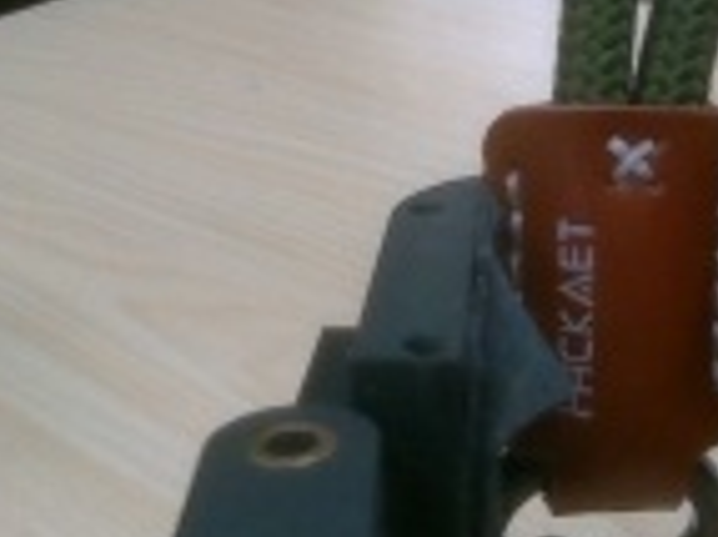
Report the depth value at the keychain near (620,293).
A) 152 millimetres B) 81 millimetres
B
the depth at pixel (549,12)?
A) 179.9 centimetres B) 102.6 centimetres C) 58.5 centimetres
C
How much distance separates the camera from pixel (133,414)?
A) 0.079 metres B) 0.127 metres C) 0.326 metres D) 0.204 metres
C
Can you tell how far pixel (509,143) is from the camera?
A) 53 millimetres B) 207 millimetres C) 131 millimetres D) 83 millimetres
D
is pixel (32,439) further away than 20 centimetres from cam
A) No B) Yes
B
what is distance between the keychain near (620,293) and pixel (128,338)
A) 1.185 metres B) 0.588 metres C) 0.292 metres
C
